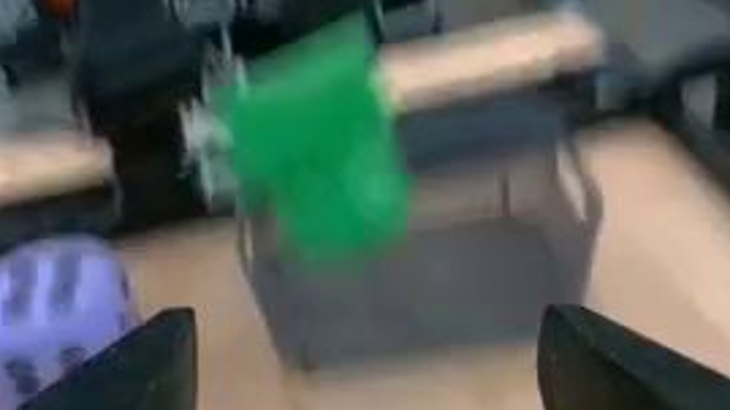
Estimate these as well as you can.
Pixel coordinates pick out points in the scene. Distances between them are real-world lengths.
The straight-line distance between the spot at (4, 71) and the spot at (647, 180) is 245.5 centimetres.
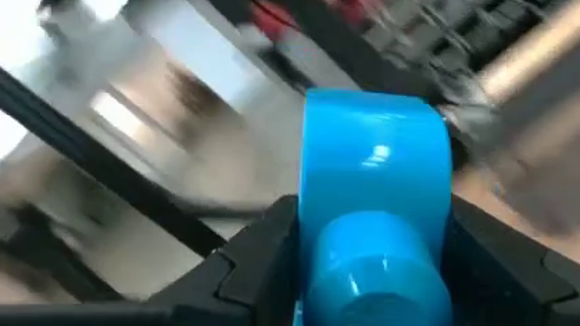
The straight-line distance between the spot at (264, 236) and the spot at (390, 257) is 2.2 centimetres.
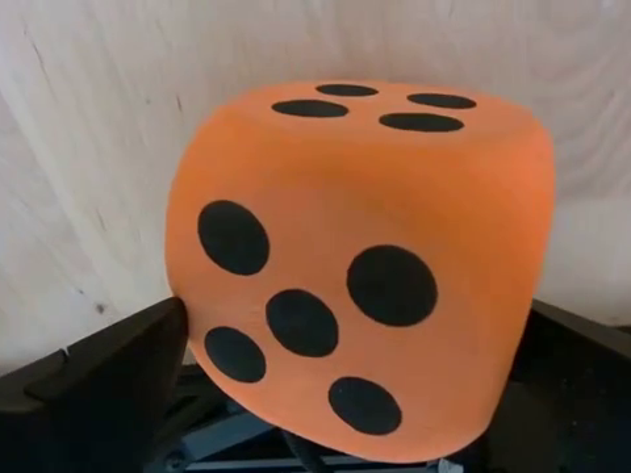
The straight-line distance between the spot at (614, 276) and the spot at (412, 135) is 14.5 centimetres.
